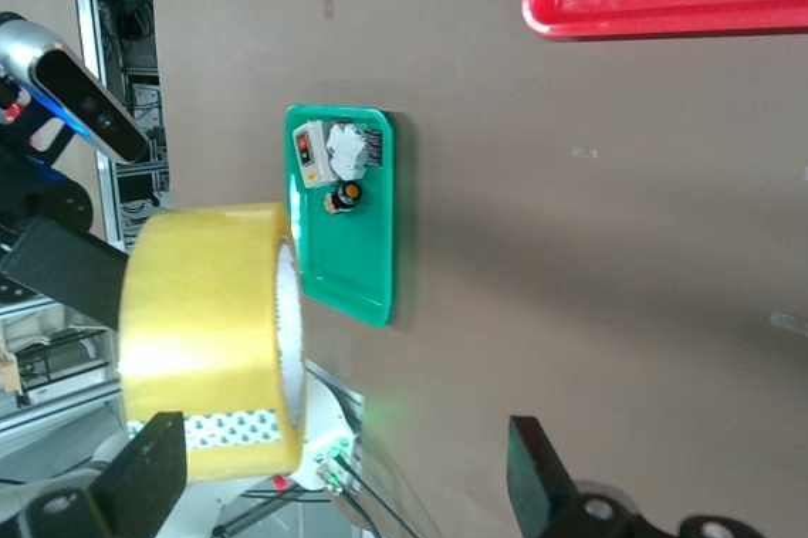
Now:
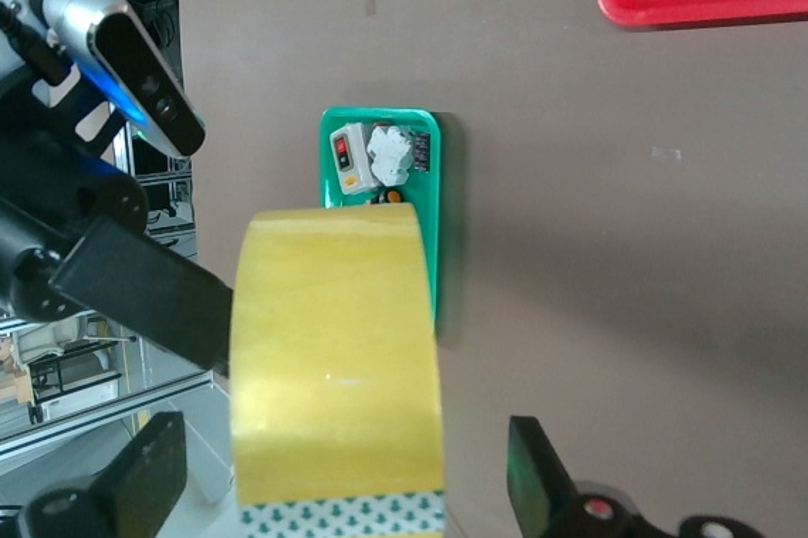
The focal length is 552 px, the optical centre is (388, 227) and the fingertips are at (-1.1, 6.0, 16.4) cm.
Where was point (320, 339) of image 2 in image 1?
[186, 303]
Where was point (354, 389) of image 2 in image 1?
[209, 339]
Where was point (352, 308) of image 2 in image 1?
[212, 280]
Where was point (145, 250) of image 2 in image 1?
[76, 242]
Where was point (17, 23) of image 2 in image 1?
out of view
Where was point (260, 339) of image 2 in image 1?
[142, 304]
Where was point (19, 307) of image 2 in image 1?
out of view
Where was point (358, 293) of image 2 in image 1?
[217, 269]
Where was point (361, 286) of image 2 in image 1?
[220, 263]
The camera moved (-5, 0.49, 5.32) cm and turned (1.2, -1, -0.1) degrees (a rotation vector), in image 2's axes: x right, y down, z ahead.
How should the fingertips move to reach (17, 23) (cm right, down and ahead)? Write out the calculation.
Same point in image 1: out of view, so can't triangulate
Estimated depth ~ 21.0 cm
Right of the camera ~ -14.3 cm
Down from the camera ~ -7.9 cm
Offset = (right, down, depth) - fingertips = (-14.3, -7.9, 21.0) - (-1.1, 6.0, 16.4) = (-13.2, -13.9, 4.6) cm
Between the fingers? no
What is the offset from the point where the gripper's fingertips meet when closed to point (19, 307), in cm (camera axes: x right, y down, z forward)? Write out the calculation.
Same point in image 1: out of view, so can't triangulate
Estimated depth ~ 23.4 cm
Right of the camera ~ -15.9 cm
Down from the camera ~ 3.4 cm
Offset = (right, down, depth) - fingertips = (-15.9, 3.4, 23.4) - (-1.1, 6.0, 16.4) = (-14.8, -2.6, 7.0) cm
Between the fingers? no
